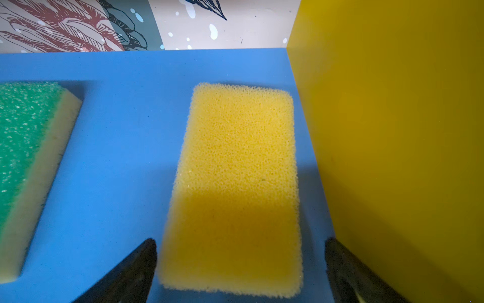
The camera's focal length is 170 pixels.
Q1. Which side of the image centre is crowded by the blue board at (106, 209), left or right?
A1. left

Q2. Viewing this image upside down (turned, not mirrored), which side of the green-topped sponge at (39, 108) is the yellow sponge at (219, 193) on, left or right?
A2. left

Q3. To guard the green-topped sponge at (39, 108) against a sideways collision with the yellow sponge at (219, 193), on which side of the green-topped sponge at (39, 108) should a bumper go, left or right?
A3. right

